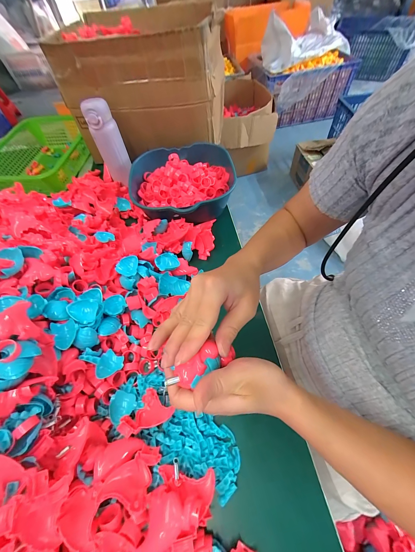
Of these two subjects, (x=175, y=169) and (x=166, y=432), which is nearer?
(x=166, y=432)

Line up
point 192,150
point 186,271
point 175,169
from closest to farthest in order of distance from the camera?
point 186,271 → point 175,169 → point 192,150

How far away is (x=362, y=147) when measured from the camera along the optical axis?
237 mm

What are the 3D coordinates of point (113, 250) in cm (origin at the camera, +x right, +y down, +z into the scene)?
(-18.9, -5.1, 45.2)

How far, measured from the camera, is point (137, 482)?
0.289 m

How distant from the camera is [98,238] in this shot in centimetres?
47.1

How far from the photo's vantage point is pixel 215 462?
311mm

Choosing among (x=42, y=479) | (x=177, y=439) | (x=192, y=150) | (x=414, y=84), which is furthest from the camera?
(x=192, y=150)

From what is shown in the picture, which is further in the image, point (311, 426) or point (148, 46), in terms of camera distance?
point (148, 46)

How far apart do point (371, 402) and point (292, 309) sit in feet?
0.640

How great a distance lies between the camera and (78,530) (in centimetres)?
25.9

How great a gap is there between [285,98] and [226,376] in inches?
107.31

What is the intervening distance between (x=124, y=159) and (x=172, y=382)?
0.622 metres

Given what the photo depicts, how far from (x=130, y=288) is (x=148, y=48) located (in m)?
0.524

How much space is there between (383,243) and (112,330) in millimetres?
398

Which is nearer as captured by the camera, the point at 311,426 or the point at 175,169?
the point at 311,426

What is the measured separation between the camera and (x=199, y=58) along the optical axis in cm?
51.4

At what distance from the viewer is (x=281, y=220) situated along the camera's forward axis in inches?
14.78

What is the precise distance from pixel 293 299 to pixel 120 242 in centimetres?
38.8

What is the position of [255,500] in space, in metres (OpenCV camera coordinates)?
(0.066, 0.306, 0.308)

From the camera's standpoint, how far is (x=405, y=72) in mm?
202

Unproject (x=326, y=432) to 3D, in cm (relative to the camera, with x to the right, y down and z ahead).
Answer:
(11.3, 14.9, 21.5)

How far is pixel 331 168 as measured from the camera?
28.6cm
